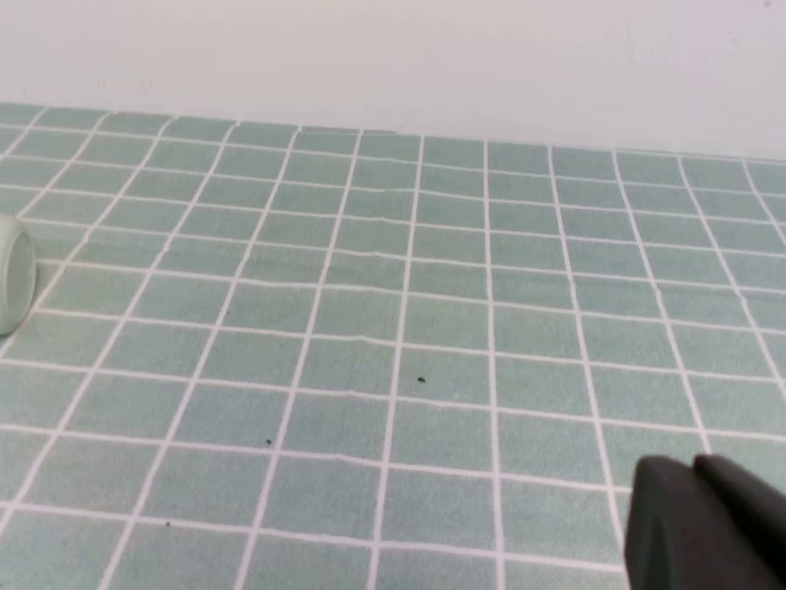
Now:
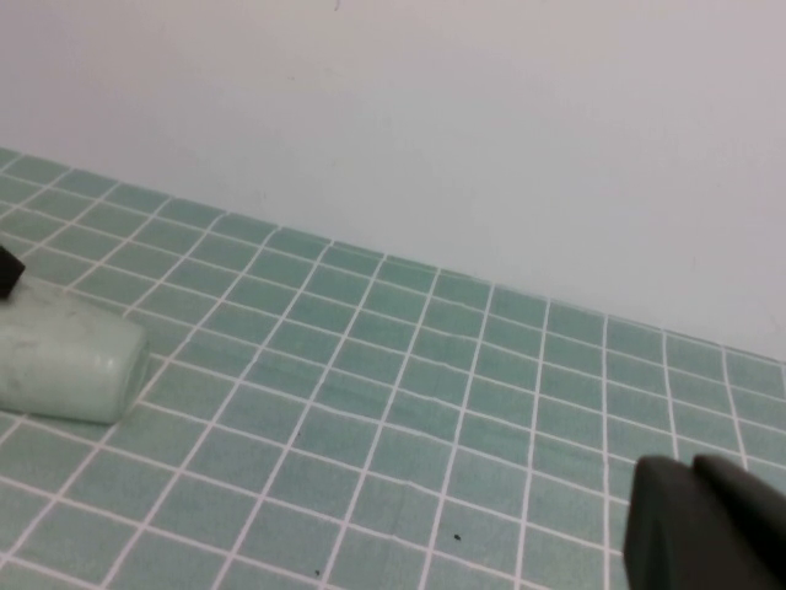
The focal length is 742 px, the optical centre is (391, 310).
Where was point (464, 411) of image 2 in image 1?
[410, 259]
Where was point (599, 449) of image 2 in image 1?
[563, 270]
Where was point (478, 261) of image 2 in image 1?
[401, 111]
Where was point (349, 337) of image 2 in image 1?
[271, 210]
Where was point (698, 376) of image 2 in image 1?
[656, 185]
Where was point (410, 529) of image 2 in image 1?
[368, 381]
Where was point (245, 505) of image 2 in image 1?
[174, 392]
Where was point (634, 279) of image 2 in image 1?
[571, 96]
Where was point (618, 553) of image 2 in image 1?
[599, 364]
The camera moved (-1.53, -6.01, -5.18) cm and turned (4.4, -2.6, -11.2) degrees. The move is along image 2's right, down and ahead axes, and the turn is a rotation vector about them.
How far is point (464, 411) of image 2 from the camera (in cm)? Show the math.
Match in image 1: (410, 259)
Lens distortion: small
Corrected for the turn = (410, 259) rotated by (-4.4, 2.6, 11.2) degrees = (447, 324)
Parallax in y = 324 - 411 = -87 px
Pixels from centre = 324 - 310 = 14 px
Depth = (focal length × move down - pixels from centre × move ahead) / parallax = (742 × (-6.01) - 14 × (-5.18)) / (-87) = (-4459.42 - (-72.52)) / (-87) = -4386.9 / (-87) = 50.4 cm
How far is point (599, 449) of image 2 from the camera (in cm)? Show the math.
Match in image 1: (563, 270)
Lens distortion: small
Corrected for the turn = (563, 270) rotated by (-4.4, 2.6, 11.2) degrees = (598, 364)
Parallax in y = 364 - 449 = -85 px
Pixels from centre = 364 - 310 = 54 px
Depth = (focal length × move down - pixels from centre × move ahead) / parallax = (742 × (-6.01) - 54 × (-5.18)) / (-85) = (-4459.42 - (-279.72)) / (-85) = -4179.7 / (-85) = 49.2 cm
